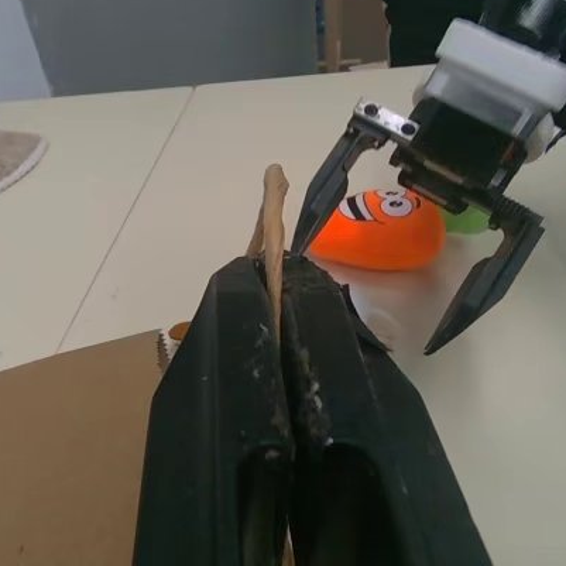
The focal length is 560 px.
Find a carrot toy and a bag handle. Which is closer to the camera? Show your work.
Carrot toy: at (380, 225), depth ~ 34.0 cm
Bag handle: at (270, 216), depth ~ 9.0 cm
Compare the depths: 9.0 < 34.0
Closer: bag handle
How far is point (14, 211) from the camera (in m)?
0.514
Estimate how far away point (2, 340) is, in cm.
37.1
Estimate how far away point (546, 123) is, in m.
0.211
